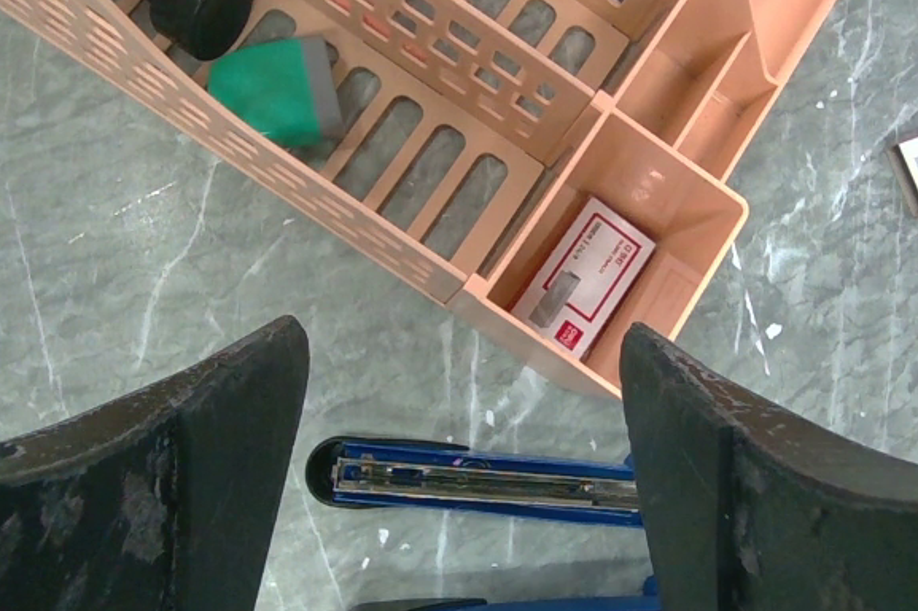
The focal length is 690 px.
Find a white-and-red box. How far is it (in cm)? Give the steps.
Position in the image: (578, 287)
Opposite edges: (550, 253), (619, 302)
Size in the image = √((619 - 550)² + (302 - 253)²) = 85 px
Physical size ≈ 3.8 cm
Depth = focal length × physical size / size in the image = 690 × 3.8 / 85 = 30.8 cm
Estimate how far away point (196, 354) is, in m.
0.29
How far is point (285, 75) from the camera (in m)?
0.29
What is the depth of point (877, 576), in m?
0.05
